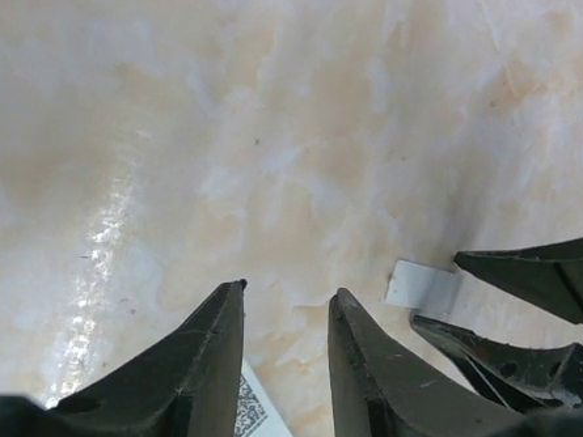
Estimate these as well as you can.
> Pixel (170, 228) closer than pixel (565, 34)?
yes
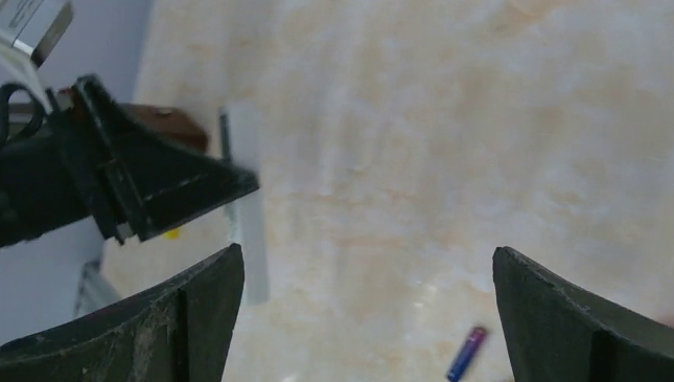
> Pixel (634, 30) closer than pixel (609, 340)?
no
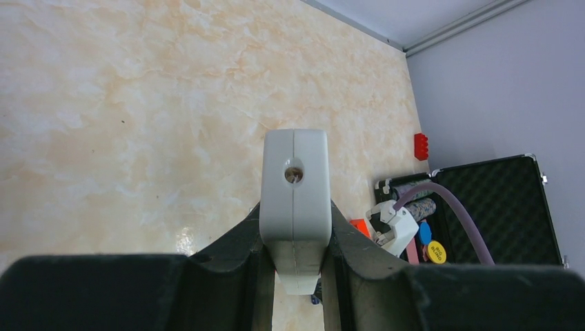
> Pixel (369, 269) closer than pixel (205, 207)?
yes
